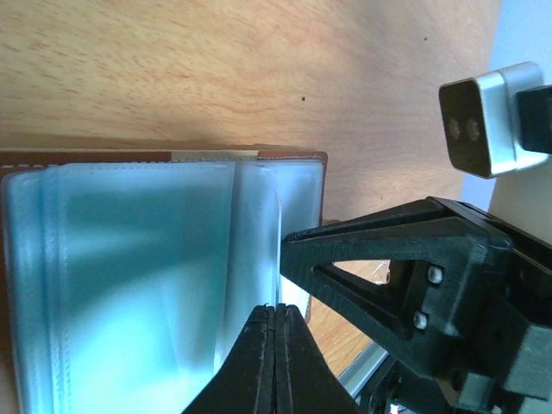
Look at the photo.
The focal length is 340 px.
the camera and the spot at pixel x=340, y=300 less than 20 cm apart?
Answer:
Yes
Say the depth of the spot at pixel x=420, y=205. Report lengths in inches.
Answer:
6.4 in
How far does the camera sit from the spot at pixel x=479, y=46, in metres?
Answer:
0.460 m
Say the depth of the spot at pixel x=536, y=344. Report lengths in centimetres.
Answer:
10.9 cm
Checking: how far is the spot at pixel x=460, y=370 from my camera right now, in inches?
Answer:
5.0 in
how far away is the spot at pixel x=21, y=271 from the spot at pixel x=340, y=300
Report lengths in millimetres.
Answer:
117 mm
